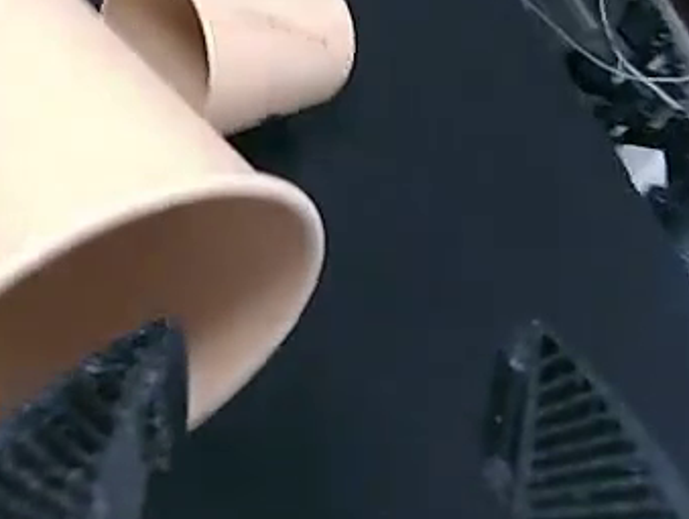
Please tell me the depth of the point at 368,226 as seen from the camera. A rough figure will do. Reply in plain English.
In camera coordinates, the point at 368,226 has a depth of 17 in.
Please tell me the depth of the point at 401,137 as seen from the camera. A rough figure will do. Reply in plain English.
In camera coordinates, the point at 401,137 has a depth of 18 in.
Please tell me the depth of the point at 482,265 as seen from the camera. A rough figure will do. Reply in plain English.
In camera coordinates, the point at 482,265 has a depth of 18 in.
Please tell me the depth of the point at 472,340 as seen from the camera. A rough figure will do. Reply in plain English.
In camera coordinates, the point at 472,340 has a depth of 18 in.
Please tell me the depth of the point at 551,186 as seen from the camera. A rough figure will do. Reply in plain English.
In camera coordinates, the point at 551,186 has a depth of 20 in.
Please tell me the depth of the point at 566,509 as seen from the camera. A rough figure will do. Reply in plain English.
In camera coordinates, the point at 566,509 has a depth of 4 in.
